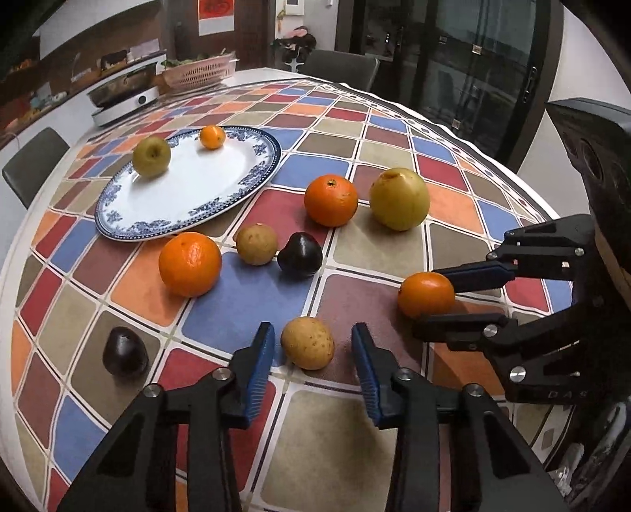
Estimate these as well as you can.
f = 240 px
Out of the small brown fruit at (308, 343) and the green apple, the wider one in real life is the green apple.
In order to be centred horizontally, the small orange at (426, 294) would have to be shifted to the left.
the depth move for the small orange at (426, 294) to reach the green apple, relative to the camera, is farther
For the big yellow pomelo to get to the colourful checked cloth at (252, 299), it must be dragged across the image to the left.
Along the image's vertical axis, the blue-rimmed white plate at (221, 185) is displaced from the small brown fruit at (308, 343) in this direction: up.
